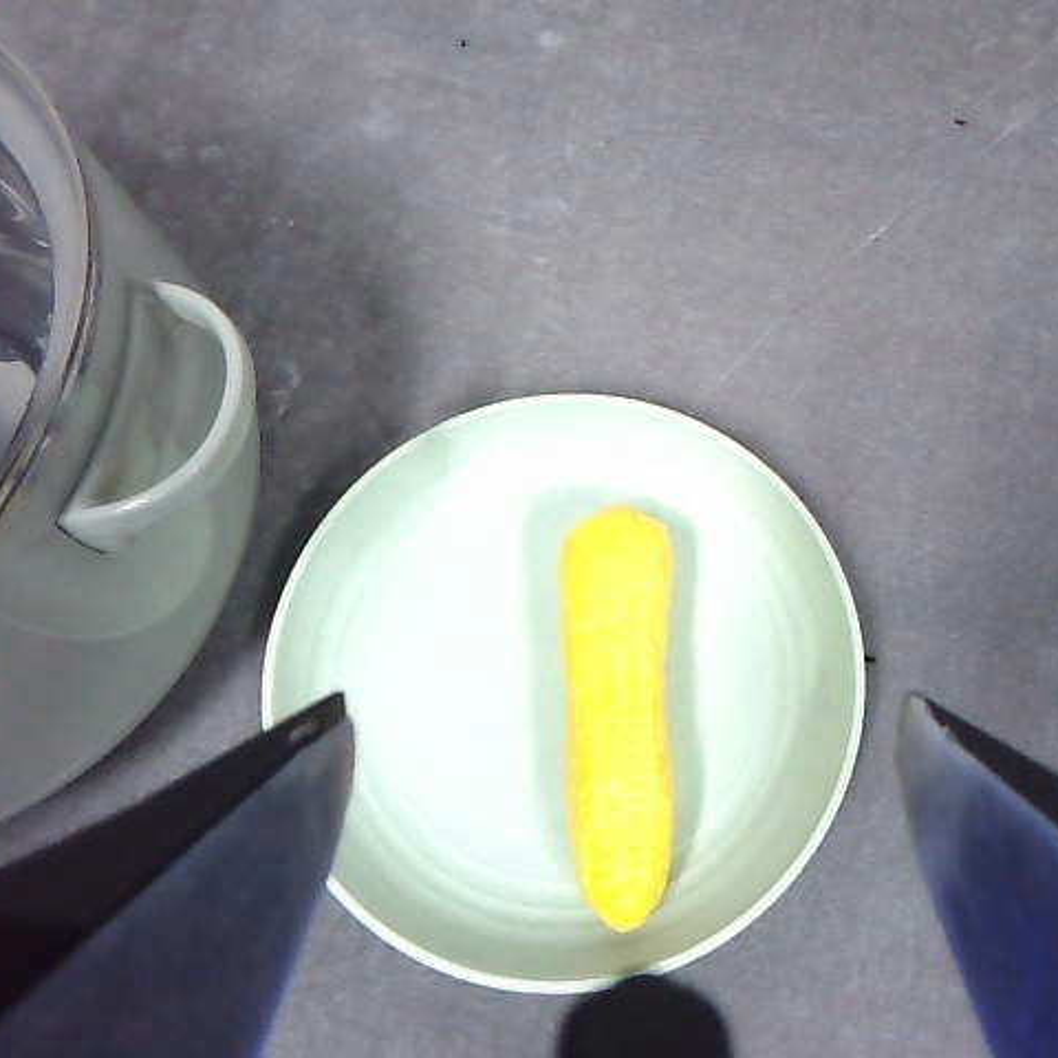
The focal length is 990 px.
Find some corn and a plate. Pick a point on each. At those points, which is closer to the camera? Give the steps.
Corn: at (622, 717), depth: about 31.6 cm
Plate: at (413, 662), depth: about 35.9 cm
Depths: 31.6 < 35.9
Answer: corn
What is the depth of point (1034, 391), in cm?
39.6
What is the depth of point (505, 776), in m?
0.345
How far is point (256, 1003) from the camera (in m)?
0.103
